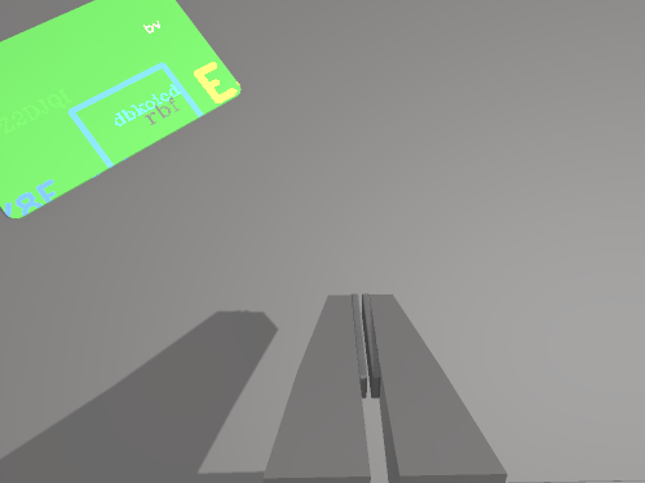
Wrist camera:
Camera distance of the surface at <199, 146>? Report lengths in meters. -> 0.183
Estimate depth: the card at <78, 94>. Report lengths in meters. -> 0.176
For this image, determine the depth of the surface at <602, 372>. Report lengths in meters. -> 0.199
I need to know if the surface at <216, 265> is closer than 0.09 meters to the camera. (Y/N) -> N
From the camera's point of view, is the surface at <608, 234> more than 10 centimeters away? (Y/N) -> Y
